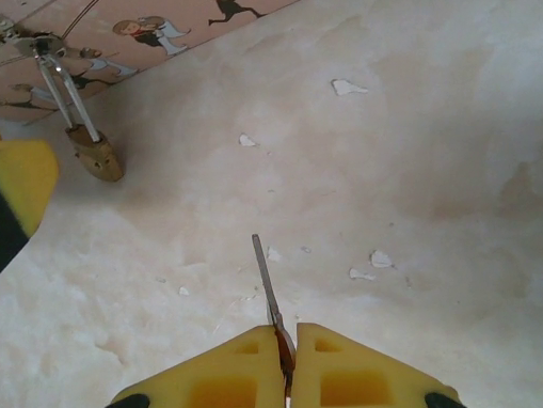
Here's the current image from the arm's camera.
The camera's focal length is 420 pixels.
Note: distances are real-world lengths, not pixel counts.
How far is point (x=22, y=278) located from point (x=198, y=74)? Tell me briefly.
Answer: About 185 mm.
How far away does point (x=115, y=139) sit from the point where this was shot? Answer in a sentence.
Answer: It's about 244 mm away.
Give me the direct distance from point (x=115, y=139) to point (x=6, y=291). Tell me briefly.
Answer: Somewhere around 140 mm.
Point (x=275, y=378) is how far from the camera? Tell me briefly.
Answer: 69 mm or so.
In terms of distance to the camera, which is greater: point (x=22, y=278) or point (x=198, y=74)? Answer in a sentence.
Answer: My answer is point (x=22, y=278).
dist point (x=275, y=378) to point (x=473, y=80)? Tell me briefly.
Answer: 131 mm or so.
Okay, point (x=473, y=80) versus point (x=6, y=291): which one's closer to the camera? Answer in a sentence.
Answer: It's point (x=473, y=80).
